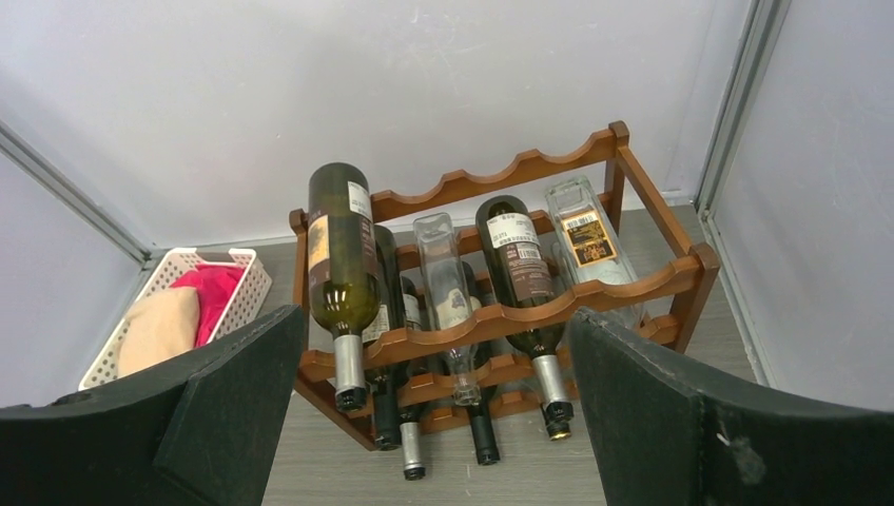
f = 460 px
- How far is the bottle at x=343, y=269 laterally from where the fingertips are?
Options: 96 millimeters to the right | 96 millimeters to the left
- 96 millimeters to the left
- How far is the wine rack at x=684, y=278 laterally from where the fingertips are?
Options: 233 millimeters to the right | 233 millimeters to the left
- 233 millimeters to the right
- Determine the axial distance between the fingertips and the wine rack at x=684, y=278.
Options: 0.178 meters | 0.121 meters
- 0.178 meters
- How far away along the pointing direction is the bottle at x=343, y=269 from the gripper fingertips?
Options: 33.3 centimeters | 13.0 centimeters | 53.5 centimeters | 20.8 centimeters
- 20.8 centimeters
